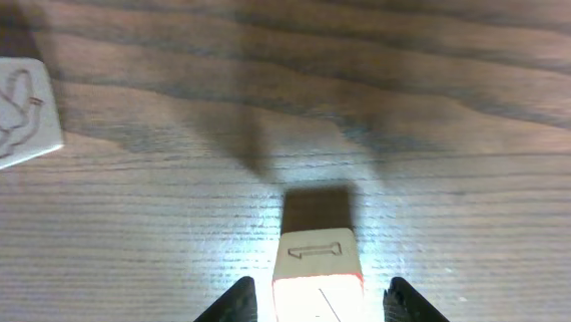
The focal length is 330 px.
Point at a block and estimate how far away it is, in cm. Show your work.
Position in the image: (27, 120)
Edges: (29, 58), (29, 158)
Size in the image = 158 - 58 = 100 px
Actual size: about 3.2 cm
Depth = focal length * actual size / size in the image = 330 * 3.2 / 100 = 10.6 cm
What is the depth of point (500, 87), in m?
0.11
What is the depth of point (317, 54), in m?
0.11
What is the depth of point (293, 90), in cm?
11.3
